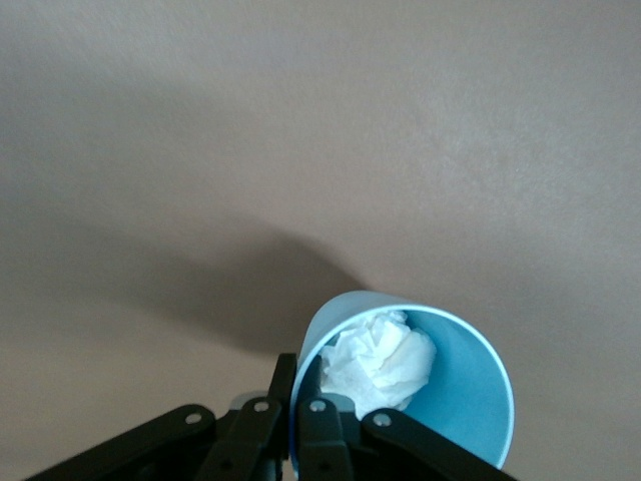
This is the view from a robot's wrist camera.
**Find the depth of the spot at pixel (290, 225). I need it in inches. Roughly is fine.**
8

**Find the depth of the crumpled white paper seen at (380, 360). I need it in inches. Roughly is fine.**
7

**Find the depth of the spot at pixel (504, 155). I need it in inches. Roughly is fine.**
8

